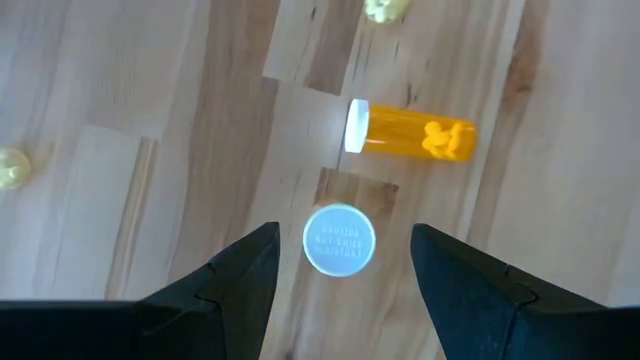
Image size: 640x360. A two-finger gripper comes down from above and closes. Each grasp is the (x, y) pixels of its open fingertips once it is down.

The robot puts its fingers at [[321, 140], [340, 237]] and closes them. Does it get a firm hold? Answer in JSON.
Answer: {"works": false, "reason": "finger_hits_object"}

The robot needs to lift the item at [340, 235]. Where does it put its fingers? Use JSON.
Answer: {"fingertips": [[288, 253], [378, 206]]}

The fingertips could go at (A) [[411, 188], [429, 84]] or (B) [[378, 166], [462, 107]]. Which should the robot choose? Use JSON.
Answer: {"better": "A", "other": "slips"}

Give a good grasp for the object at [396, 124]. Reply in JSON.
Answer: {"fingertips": [[400, 177], [416, 92]]}

